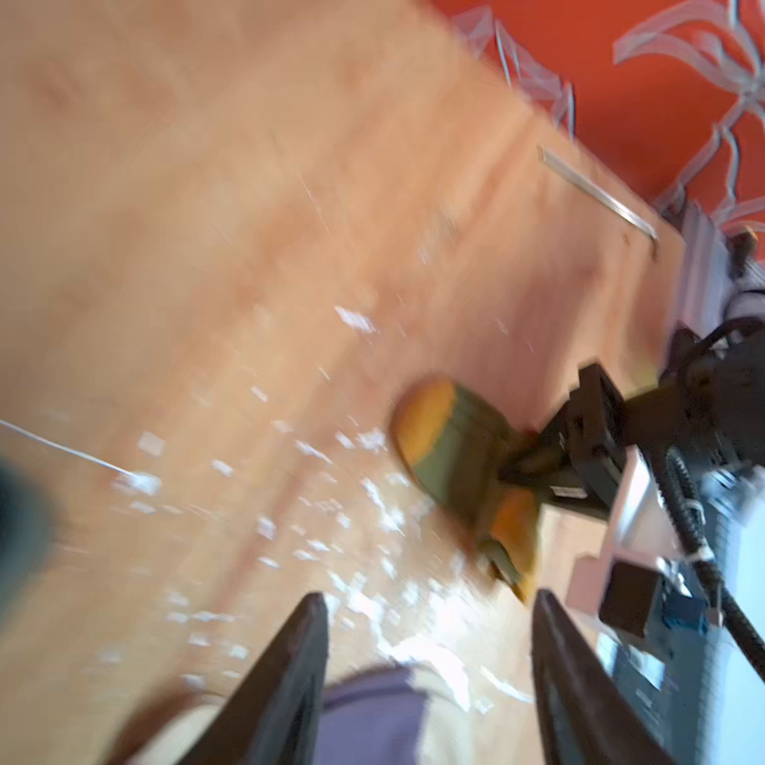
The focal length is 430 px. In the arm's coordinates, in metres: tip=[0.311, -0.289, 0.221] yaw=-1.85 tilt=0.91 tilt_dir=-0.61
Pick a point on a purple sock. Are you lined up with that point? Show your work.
Purple sock: at (372, 721)
Spot straight below the gripper: (294, 576)
Error right in the picture ≈ 0.051 m
Error up in the picture ≈ -0.076 m
Picture right, in the arm's axes = (cos(yaw), sin(yaw)) = (cos(-1.85), sin(-1.85)) = (-0.276, -0.961)
Picture up, in the arm's axes = (-sin(yaw), cos(yaw)) = (0.961, -0.276)
Move = error right * picture right + error up * picture up = 0.051 * (-0.276, -0.961) + (-0.076) * (0.961, -0.276) = (-0.087, -0.028) m
Goal = tip + move = (0.311, -0.289) + (-0.087, -0.028) = (0.224, -0.317) m
Distance to move = sqrt((-0.087)^2 + (-0.028)^2) = 0.091 m
Lined up (within 0.02 m)? 0.091 >= 0.02, so no
